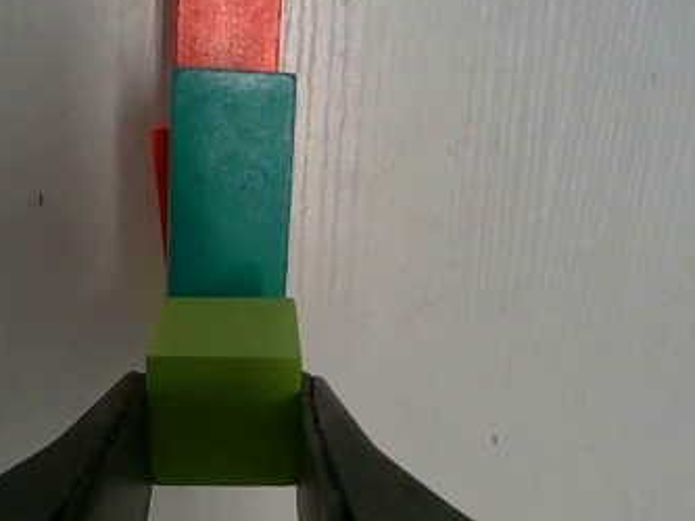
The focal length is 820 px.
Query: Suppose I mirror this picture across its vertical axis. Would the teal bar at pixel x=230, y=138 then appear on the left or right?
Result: right
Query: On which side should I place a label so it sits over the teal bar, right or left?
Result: left
